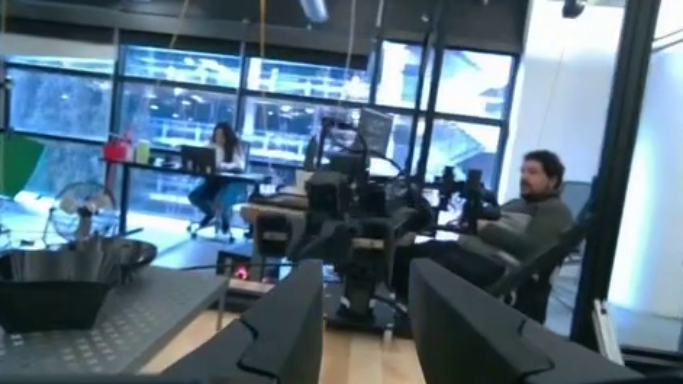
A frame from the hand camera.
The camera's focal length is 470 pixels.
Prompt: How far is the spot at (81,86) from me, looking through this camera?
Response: ~14.9 ft

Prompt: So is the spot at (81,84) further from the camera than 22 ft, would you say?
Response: no

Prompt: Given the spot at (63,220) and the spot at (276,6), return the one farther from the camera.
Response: the spot at (276,6)

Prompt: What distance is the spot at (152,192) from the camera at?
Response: ~15.2 ft

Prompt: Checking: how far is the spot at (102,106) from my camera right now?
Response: ~15.0 ft

